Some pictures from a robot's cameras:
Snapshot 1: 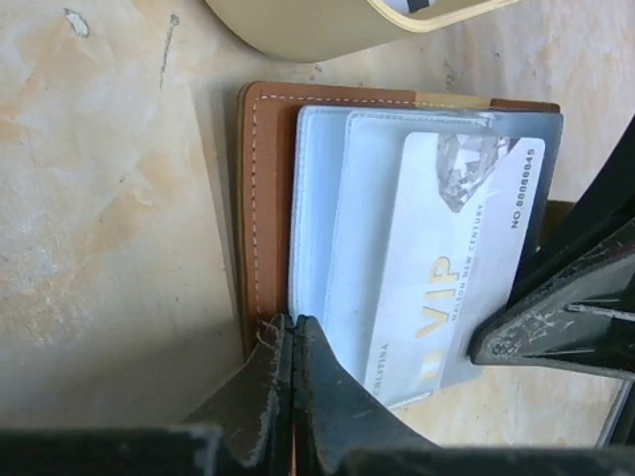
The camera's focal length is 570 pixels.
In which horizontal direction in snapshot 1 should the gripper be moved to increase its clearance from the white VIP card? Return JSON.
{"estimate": "left"}
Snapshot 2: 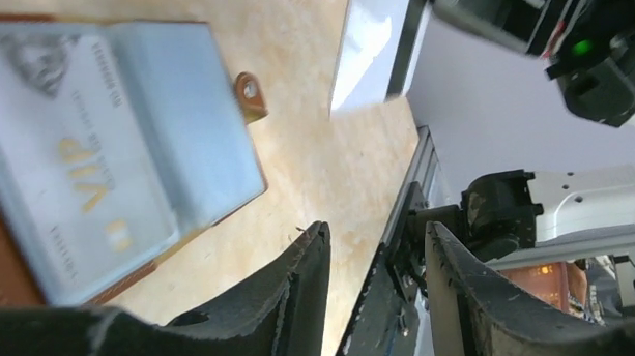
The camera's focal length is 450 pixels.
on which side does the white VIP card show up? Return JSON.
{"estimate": "left"}
